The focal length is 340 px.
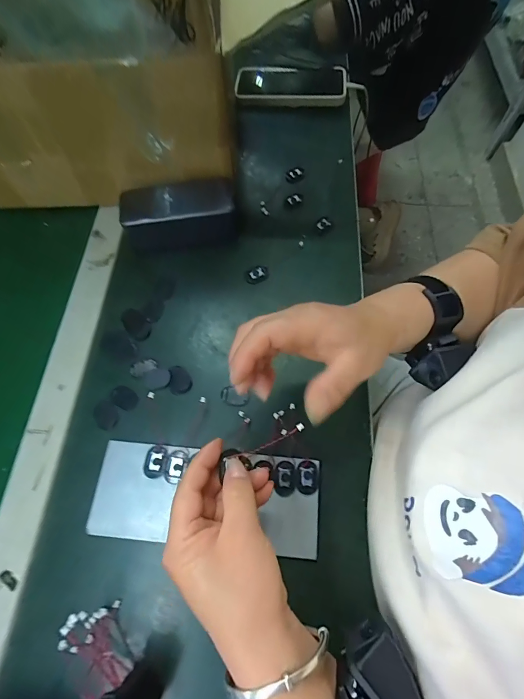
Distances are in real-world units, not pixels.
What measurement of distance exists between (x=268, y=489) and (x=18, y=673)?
0.755ft

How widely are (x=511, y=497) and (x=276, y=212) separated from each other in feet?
1.257

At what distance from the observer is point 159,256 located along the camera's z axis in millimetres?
418

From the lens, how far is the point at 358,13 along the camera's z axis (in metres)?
0.562

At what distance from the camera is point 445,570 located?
19.7 cm

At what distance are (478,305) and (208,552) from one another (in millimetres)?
311

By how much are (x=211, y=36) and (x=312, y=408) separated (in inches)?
12.49

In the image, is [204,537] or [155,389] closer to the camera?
[204,537]

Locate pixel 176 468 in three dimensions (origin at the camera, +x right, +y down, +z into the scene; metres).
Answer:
(-0.078, 0.108, 0.312)

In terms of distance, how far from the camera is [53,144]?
1.218 ft

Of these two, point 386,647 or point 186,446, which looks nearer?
point 386,647

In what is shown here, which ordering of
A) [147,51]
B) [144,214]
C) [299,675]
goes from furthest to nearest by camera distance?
[144,214]
[147,51]
[299,675]

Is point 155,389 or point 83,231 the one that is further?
point 83,231

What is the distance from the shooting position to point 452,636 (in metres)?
0.179

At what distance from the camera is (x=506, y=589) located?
17.6cm

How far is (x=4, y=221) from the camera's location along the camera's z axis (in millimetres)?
432

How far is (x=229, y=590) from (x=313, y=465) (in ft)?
0.465

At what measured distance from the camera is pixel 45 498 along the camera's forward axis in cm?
30.9

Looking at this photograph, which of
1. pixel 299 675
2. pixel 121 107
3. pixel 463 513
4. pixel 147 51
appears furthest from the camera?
pixel 121 107

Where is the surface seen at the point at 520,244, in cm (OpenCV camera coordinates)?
(22.1, -8.9, 29.3)

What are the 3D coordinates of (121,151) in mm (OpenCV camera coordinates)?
(-155, -219, 381)

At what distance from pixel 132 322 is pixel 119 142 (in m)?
0.194

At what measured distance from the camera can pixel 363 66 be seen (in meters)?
0.646
